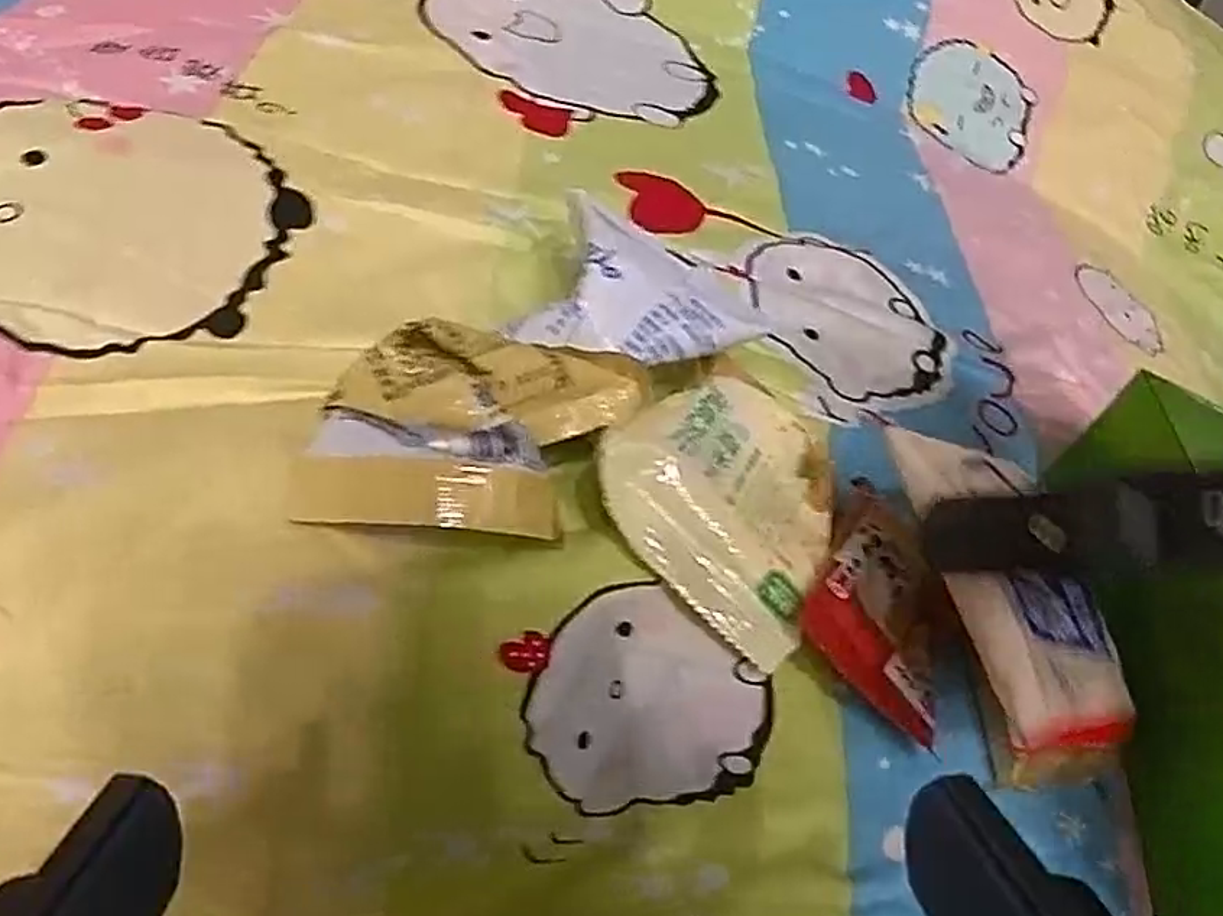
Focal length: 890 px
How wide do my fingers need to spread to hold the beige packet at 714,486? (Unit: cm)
approximately 6.4 centimeters

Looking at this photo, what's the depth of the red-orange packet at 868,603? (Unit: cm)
approximately 23.3 centimeters

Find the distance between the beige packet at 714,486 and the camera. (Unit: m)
approximately 0.229 meters

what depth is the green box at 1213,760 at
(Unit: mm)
approximately 223 millimeters

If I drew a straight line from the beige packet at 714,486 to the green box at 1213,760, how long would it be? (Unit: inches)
approximately 7.6 inches

